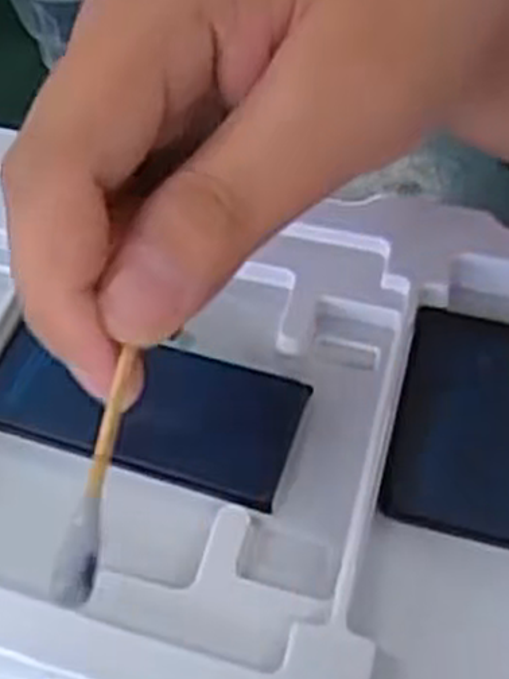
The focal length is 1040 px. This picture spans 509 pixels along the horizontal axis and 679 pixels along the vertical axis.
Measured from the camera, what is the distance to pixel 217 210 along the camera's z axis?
0.178m

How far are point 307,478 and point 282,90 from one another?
0.105 meters

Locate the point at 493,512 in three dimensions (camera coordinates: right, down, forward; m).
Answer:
(0.052, 0.037, 0.241)

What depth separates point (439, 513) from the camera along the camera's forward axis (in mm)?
241

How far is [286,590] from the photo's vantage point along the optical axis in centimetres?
22.6

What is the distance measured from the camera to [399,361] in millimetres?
263

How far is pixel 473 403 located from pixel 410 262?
0.136 ft

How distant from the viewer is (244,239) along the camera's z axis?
181 millimetres

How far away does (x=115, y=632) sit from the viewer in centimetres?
21.6

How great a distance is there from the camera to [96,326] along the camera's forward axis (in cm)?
17.7

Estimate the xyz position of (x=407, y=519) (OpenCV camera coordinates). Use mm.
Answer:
(33, 39, 241)

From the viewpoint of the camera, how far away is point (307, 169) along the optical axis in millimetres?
180

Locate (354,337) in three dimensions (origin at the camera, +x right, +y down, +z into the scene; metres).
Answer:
(0.025, -0.001, 0.274)

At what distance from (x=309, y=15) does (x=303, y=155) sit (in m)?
0.026

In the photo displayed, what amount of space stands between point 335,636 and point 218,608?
0.081 feet

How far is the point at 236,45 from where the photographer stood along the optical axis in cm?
18.1
